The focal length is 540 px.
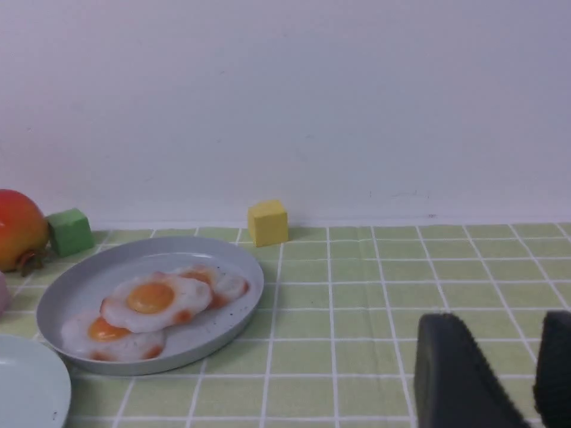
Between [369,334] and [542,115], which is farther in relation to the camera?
[542,115]

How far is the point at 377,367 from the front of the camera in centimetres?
39.0

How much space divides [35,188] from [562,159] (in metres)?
0.57

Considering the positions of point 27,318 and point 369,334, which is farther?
point 27,318

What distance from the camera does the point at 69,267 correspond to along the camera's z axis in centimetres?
54.3

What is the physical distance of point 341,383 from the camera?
0.38 metres

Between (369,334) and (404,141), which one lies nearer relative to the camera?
(369,334)

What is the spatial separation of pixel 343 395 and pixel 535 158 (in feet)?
1.14

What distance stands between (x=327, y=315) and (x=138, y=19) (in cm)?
33.6

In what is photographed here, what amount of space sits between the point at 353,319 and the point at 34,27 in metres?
0.42

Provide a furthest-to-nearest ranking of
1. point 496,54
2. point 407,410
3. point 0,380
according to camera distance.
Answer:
point 496,54 > point 0,380 > point 407,410

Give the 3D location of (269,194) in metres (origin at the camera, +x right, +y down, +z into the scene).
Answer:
(-0.018, -0.022, 0.600)

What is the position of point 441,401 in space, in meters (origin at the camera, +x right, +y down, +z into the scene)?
(0.024, 0.029, 0.082)

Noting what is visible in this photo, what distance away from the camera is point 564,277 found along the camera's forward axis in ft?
1.58

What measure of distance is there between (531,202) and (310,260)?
9.97 inches

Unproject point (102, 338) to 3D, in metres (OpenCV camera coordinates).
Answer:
(-0.144, 0.098, 0.423)

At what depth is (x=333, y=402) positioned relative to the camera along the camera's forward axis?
36.1 cm

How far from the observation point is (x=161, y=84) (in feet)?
1.82

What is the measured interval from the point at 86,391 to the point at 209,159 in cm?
28.2

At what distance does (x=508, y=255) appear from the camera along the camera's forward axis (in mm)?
522

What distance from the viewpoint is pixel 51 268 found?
0.54 m

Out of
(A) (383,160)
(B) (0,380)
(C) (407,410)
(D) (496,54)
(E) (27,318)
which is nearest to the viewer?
(C) (407,410)

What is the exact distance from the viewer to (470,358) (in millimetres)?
94
